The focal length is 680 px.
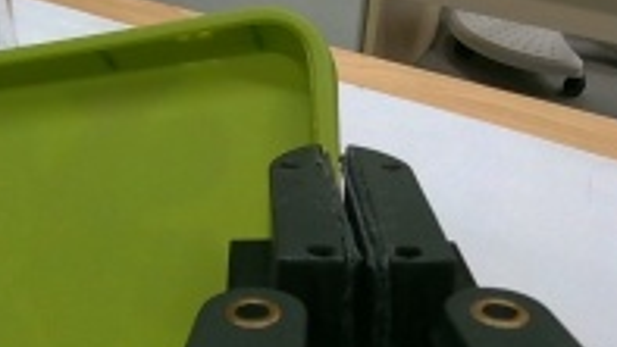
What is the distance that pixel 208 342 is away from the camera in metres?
0.064

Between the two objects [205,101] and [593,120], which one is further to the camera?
[593,120]

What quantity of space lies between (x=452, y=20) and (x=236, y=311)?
203.2cm

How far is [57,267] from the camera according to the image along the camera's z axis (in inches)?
4.33

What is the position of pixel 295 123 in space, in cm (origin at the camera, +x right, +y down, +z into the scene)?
(-0.2, -0.9, 11.6)

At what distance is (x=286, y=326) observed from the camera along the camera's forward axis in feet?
0.221

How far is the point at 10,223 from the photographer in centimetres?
12.0

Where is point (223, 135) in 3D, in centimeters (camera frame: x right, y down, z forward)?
(-1.5, -0.7, 11.8)

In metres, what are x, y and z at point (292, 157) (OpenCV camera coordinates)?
(-0.002, -0.002, 0.097)

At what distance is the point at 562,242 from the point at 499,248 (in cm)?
3.2

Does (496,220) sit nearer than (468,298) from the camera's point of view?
No

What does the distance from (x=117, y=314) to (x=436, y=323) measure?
0.165ft

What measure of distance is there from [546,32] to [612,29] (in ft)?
1.797

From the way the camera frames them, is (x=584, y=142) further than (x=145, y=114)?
Yes

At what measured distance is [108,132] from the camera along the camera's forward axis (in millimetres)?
127

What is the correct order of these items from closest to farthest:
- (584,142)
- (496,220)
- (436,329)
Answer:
1. (436,329)
2. (496,220)
3. (584,142)

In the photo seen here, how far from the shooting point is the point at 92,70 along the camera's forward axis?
0.443 ft

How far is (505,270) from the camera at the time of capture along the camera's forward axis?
0.301 metres

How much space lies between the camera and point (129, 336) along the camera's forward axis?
98 mm

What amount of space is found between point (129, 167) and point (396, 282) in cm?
6.1

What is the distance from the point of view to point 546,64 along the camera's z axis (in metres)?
1.810

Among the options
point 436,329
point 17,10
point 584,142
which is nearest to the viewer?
point 436,329

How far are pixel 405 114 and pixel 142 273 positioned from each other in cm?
32.3
